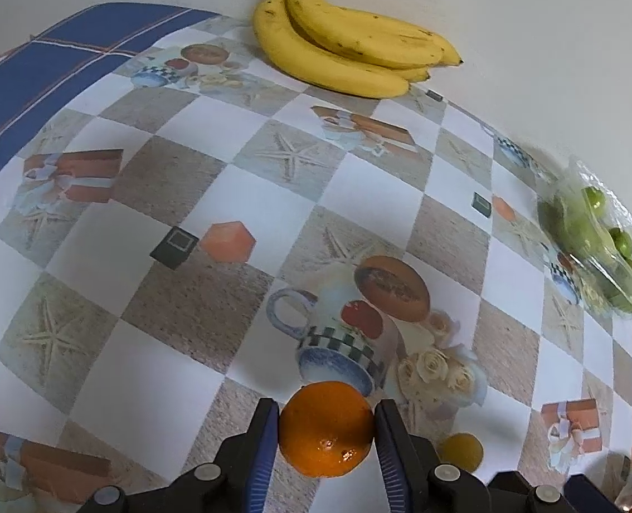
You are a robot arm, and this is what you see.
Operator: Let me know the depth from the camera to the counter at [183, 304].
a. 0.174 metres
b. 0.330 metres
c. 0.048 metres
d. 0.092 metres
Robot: a
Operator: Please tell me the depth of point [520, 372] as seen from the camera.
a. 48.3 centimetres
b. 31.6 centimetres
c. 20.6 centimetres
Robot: c
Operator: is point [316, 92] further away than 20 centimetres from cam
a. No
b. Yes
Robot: b
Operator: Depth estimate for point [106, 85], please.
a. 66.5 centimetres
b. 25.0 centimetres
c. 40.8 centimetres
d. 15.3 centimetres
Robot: b
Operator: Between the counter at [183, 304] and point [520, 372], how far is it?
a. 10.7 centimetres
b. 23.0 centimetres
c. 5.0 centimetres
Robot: b
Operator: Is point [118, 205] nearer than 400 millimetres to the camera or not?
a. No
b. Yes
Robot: b
